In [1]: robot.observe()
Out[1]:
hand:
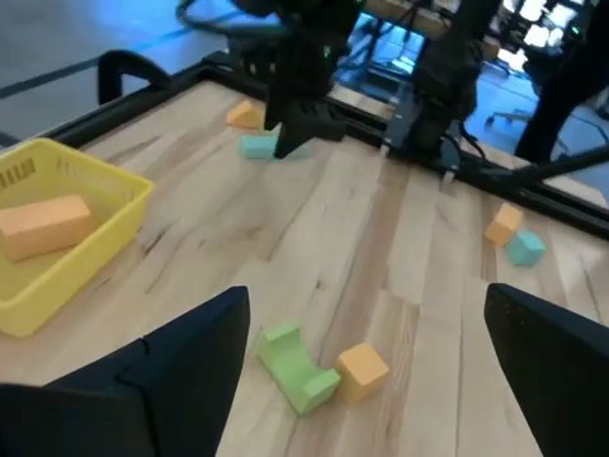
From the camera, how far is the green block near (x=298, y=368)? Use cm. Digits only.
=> 30.6
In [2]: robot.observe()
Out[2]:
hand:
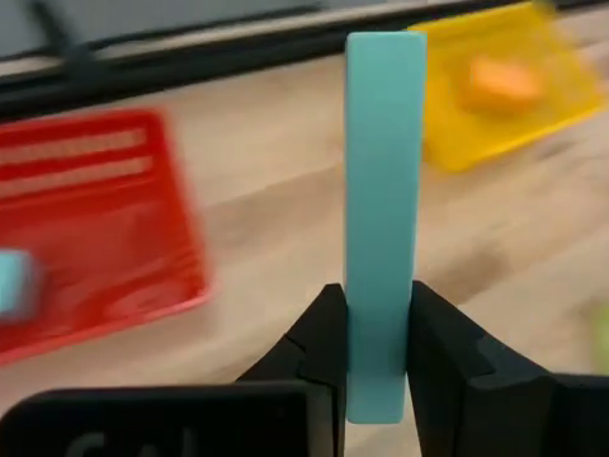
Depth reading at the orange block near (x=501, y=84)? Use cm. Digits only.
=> 33.2
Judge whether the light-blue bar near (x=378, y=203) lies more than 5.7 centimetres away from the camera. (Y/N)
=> Y
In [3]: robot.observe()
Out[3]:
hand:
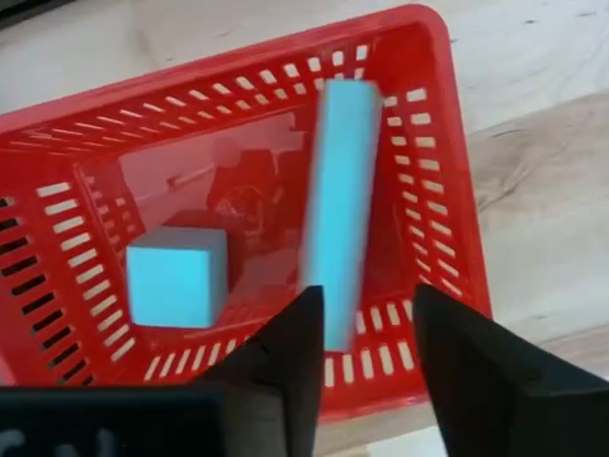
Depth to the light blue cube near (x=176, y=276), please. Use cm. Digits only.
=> 14.8
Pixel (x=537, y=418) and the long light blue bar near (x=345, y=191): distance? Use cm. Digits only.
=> 9.2
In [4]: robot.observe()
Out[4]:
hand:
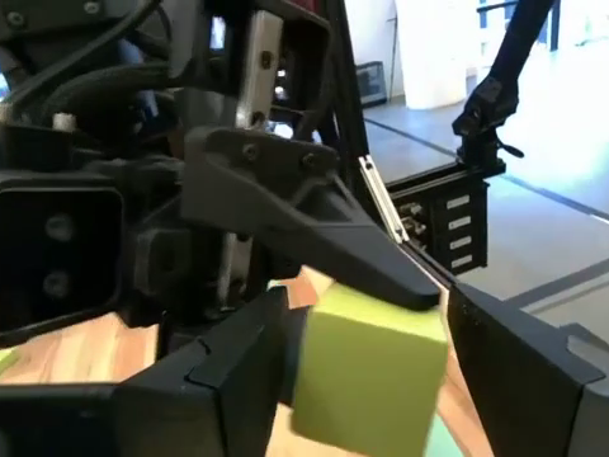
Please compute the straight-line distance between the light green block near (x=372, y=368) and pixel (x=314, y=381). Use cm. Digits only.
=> 1.2
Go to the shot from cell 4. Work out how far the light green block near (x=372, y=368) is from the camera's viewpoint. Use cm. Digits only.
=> 8.0
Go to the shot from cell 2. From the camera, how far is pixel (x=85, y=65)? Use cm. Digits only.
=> 27.7
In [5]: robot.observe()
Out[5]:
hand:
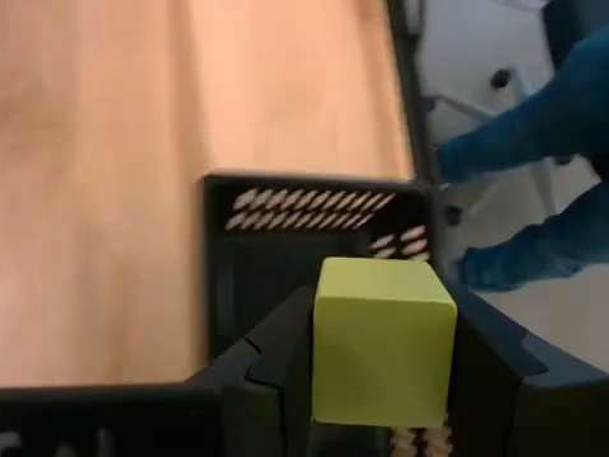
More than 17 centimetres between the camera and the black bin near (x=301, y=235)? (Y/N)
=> Y
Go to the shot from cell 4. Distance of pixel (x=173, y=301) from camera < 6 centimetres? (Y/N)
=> N
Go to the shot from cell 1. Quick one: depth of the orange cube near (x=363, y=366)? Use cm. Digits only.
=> 30.3
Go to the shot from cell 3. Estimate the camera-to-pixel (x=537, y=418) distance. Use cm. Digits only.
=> 5.0
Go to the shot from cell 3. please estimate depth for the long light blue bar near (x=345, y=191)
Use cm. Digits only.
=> 13.3
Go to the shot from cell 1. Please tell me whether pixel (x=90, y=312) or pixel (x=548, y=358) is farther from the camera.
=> pixel (x=90, y=312)
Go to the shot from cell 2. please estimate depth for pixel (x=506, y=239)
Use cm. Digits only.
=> 32.0
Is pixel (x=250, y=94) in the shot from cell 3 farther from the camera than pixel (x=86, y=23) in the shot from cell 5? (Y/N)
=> N
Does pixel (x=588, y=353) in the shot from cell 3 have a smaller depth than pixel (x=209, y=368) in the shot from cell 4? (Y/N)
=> N
